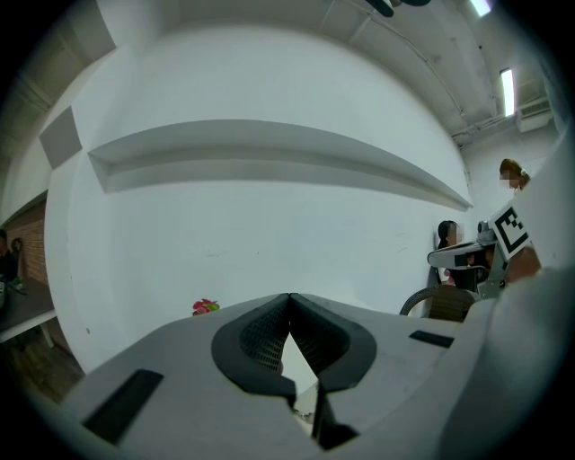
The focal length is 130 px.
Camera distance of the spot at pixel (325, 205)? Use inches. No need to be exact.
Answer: 24
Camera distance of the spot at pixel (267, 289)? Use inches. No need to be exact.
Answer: 21
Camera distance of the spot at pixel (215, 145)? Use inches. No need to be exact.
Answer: 19
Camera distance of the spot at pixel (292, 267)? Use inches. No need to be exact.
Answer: 22
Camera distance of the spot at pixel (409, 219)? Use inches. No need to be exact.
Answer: 32
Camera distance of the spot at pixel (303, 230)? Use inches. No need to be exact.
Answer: 23
